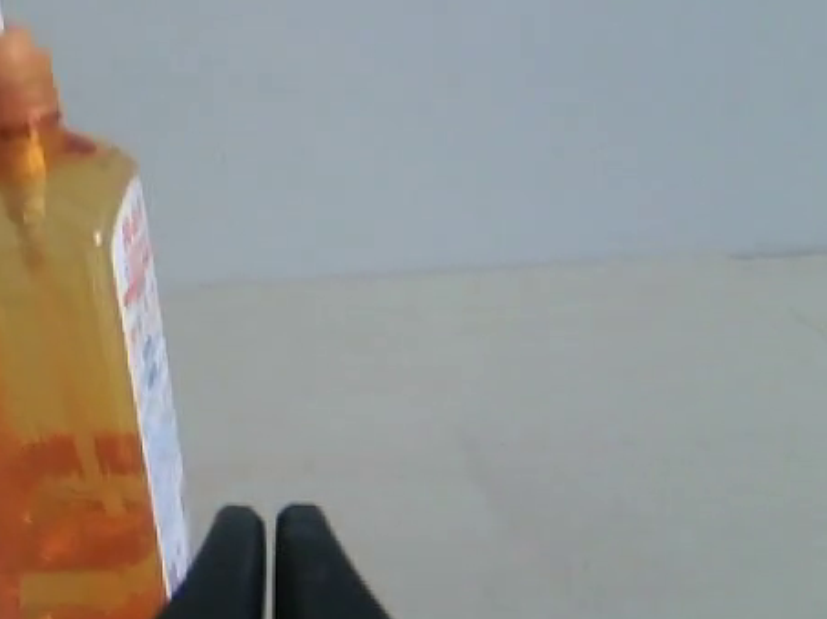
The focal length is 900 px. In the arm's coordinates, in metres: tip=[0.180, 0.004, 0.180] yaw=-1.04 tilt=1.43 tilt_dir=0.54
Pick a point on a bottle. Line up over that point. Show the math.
Bottle: pixel (50, 402)
Going straight down, the gripper lands: below the picture
Gap right in the picture ≈ -0.080 m
Gap up in the picture ≈ 0.163 m
Picture right, in the arm's axes = (cos(yaw), sin(yaw)) = (cos(-1.04), sin(-1.04)) = (0.506, -0.862)
Picture up, in the arm's axes = (-sin(yaw), cos(yaw)) = (0.862, 0.506)
Move = gap right * picture right + gap up * picture up = -0.080 * (0.506, -0.862) + 0.163 * (0.862, 0.506) = (0.100, 0.151) m
Goal = tip + move = (0.180, 0.004) + (0.100, 0.151) = (0.280, 0.155) m
Distance to move = sqrt(0.100^2 + 0.151^2) = 0.181 m
Lined up already (within 0.02 m)? 0.181 >= 0.02, so no
